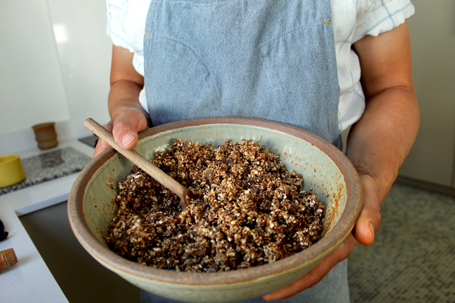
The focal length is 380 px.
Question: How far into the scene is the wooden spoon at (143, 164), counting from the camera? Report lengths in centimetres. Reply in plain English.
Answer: From the viewpoint of this photo, the wooden spoon at (143, 164) is 54.9 centimetres away.

